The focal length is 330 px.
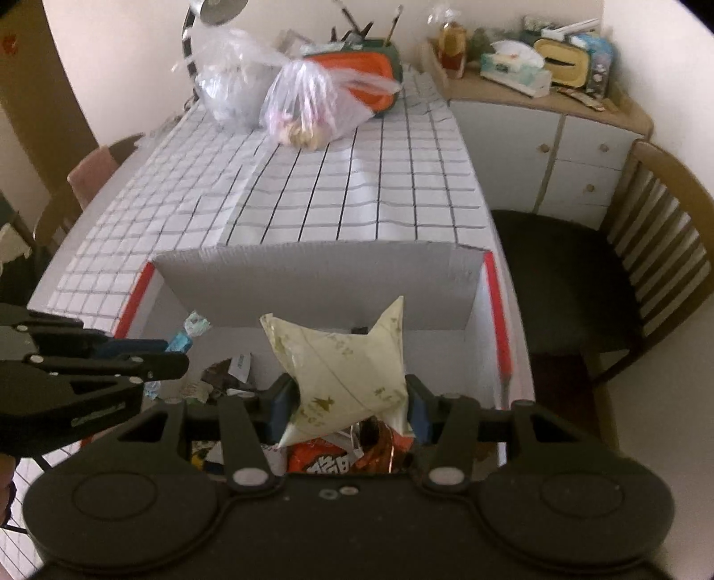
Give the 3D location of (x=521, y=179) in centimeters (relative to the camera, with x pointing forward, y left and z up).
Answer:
(73.4, -43.8, 32.1)

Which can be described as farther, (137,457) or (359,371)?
(359,371)

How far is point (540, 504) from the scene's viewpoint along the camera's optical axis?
4.4 centimetres

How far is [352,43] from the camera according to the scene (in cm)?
47.7

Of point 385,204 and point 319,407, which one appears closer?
point 319,407

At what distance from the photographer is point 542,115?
0.576 metres

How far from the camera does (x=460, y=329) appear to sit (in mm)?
296

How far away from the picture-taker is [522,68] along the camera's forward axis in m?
0.542

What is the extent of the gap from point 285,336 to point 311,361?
1.6 centimetres

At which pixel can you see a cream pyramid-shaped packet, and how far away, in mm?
[343,362], 127 mm

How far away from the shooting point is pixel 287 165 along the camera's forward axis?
49.7 cm

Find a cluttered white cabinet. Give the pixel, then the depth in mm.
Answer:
[549, 116], 573 mm

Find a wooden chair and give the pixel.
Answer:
(625, 267)

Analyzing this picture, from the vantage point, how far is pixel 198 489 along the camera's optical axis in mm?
48

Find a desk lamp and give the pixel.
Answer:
[209, 17]

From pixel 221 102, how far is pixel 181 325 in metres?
0.511

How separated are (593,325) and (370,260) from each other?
66.8 centimetres

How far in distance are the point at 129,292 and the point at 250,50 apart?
1.351 ft

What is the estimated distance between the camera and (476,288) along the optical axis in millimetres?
248

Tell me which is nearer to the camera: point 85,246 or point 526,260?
point 85,246

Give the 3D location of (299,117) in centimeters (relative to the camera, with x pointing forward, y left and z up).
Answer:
(47.4, 8.4, 30.2)

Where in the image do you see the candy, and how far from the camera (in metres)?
(183,338), 0.201 metres
